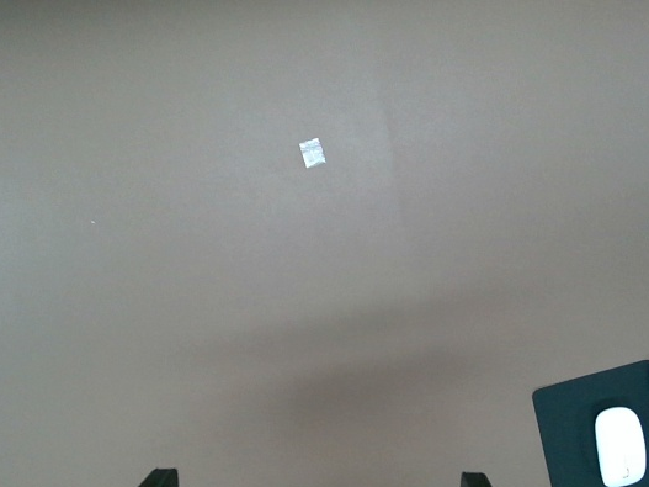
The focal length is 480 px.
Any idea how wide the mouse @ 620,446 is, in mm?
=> Looks like 61 mm.
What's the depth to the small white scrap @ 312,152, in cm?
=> Close to 56.6 cm.
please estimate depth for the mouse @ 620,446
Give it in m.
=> Looks like 0.623 m.
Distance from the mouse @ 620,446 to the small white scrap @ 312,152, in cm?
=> Straight line: 54.7 cm.
